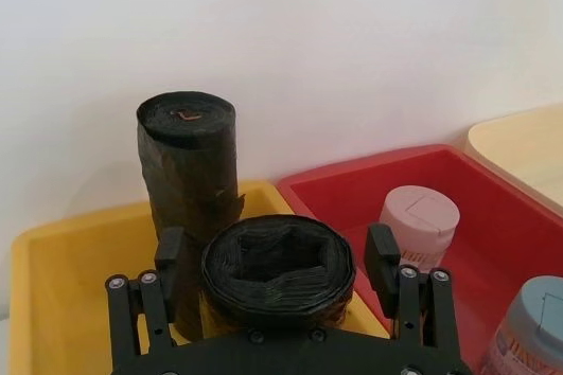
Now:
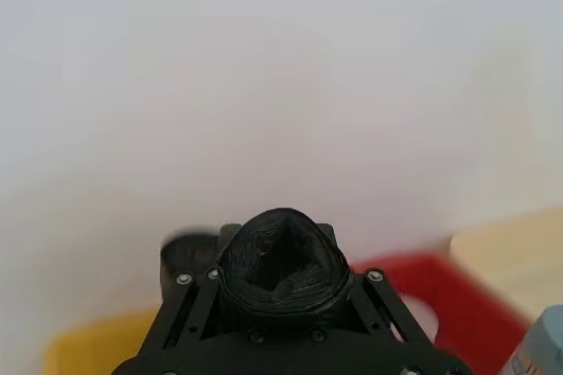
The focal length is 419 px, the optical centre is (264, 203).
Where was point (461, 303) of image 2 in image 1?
[481, 195]
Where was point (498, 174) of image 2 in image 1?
[527, 52]
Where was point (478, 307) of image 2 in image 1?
[501, 197]
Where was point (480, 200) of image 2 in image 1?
[504, 84]
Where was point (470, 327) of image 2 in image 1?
[489, 220]
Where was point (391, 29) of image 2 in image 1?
out of view
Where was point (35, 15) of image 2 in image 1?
out of view
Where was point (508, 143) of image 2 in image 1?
[542, 13]
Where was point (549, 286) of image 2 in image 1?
out of view
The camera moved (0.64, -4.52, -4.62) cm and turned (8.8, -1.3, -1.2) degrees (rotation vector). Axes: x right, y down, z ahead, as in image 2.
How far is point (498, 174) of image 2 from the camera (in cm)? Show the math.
Same point in image 1: (527, 52)
Lens distortion: small
Without the rotation = (527, 52) rotated by (-8.8, 1.3, 1.2) degrees = (532, 125)
Disparity in y = 125 - 174 = -49 px
Pixels from centre = 125 - 203 = -78 px
Depth = (focal length × move down - pixels from centre × move ahead) / disparity = (419 × (-4.52) - (-78) × (-4.62)) / (-49) = (-1893.88 - 360.36) / (-49) = -2254.24 / (-49) = 46.0 cm
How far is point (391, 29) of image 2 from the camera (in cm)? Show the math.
Same point in image 1: out of view, so can't triangulate
Estimated depth ≈ 31.7 cm
